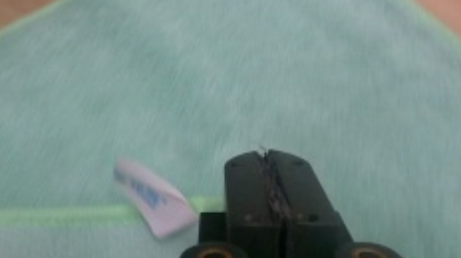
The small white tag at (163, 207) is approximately 0.015 metres in width.
